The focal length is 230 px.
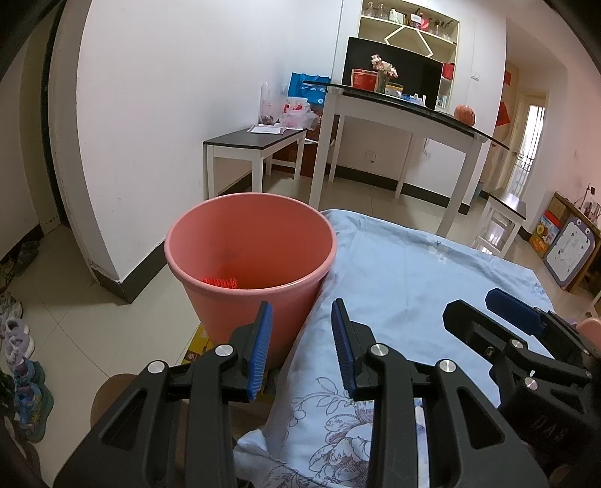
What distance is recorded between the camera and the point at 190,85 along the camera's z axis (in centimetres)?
69.4

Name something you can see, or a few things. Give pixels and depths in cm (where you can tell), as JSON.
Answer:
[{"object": "light blue floral cloth", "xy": [405, 285], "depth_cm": 29.7}, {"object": "low black-topped bench", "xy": [255, 141], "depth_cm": 101.4}, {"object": "small stool", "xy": [500, 218]}, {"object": "salmon-pink plastic bin", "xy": [250, 239], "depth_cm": 41.0}]

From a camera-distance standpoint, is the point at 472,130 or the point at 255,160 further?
the point at 255,160

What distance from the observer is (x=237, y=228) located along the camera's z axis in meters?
0.40

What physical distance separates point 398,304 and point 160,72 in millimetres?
947

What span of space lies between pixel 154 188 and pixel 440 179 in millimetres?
2177

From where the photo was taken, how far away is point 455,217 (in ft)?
5.86

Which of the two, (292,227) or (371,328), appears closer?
(371,328)

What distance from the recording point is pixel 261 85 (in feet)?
4.22

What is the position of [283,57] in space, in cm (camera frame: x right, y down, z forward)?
(-14.4, -154.6, 141.2)

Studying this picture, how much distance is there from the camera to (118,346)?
557 millimetres

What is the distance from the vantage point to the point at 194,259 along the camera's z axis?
13.27 inches

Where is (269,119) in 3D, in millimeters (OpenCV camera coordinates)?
(-234, -939, 1502)

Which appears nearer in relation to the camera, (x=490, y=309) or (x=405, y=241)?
(x=490, y=309)

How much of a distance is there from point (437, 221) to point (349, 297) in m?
1.77

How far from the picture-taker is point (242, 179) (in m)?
1.51

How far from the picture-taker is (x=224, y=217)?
37.6 cm

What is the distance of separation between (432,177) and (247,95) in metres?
1.69
